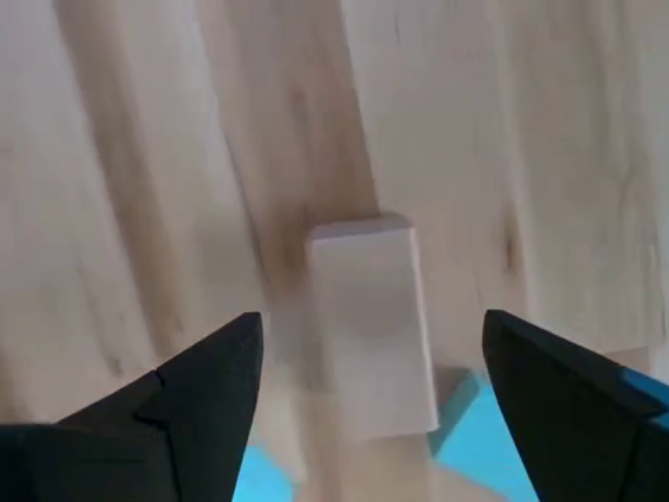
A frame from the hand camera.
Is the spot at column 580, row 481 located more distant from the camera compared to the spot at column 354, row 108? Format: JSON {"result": false}
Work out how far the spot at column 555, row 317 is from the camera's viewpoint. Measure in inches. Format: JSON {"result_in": 6.1}
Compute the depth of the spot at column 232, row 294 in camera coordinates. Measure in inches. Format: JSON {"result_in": 6.2}
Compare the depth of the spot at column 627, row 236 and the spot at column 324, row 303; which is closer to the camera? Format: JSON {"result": "spot at column 324, row 303"}
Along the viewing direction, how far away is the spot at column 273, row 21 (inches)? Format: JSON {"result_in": 5.6}
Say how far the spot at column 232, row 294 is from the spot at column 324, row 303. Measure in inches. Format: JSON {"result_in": 1.7}
